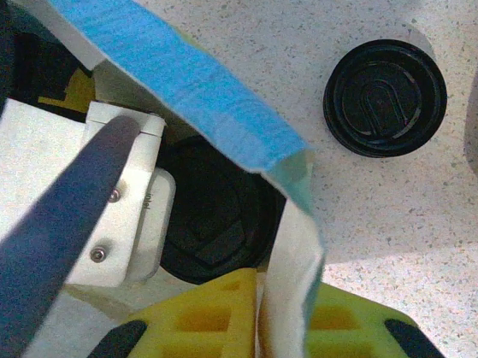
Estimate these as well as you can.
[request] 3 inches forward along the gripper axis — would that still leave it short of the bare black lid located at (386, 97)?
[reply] yes
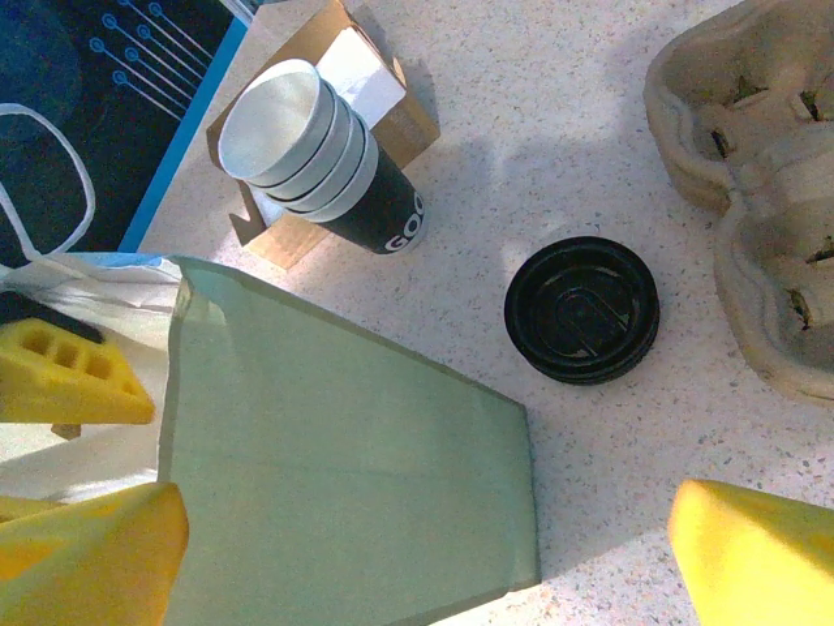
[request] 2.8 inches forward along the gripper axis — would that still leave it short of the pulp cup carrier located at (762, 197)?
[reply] yes
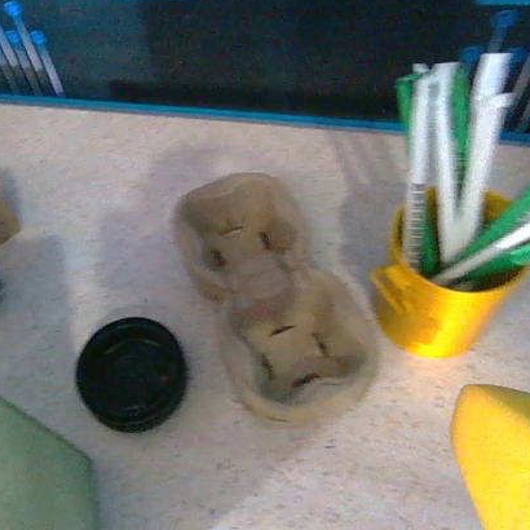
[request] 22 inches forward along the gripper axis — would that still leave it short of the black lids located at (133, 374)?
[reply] no
